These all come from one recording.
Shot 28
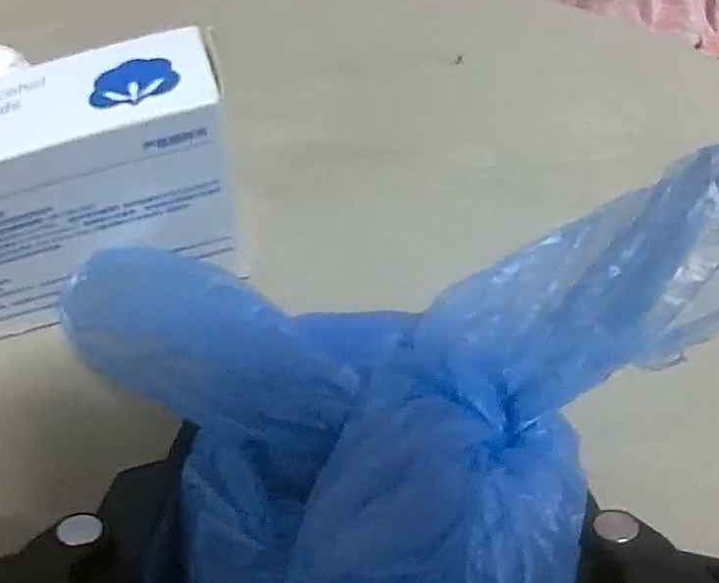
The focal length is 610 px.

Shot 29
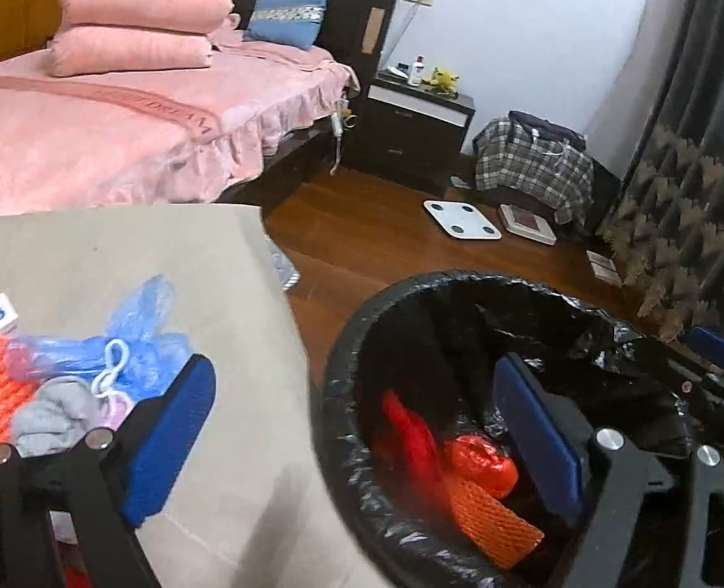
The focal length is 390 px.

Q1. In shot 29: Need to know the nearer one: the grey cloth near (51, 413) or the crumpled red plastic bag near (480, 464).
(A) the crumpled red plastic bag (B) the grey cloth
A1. B

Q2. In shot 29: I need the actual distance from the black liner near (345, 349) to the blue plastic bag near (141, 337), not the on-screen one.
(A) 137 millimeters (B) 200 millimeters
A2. A

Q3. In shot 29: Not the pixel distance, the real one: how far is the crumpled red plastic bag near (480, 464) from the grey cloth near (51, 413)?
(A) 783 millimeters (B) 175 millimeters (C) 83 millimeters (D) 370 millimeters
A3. D

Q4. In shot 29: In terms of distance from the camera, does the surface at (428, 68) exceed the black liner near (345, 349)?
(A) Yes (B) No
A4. A

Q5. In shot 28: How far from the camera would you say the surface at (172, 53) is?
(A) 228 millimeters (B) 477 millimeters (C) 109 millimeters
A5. C

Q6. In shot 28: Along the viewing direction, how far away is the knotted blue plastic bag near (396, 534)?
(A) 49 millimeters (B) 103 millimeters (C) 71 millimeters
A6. C

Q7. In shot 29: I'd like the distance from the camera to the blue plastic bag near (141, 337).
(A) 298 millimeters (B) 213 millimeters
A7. B

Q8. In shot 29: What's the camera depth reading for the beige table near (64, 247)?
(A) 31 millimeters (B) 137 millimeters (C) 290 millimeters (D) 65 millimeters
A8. C

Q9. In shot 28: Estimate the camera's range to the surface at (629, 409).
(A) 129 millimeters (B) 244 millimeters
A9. A

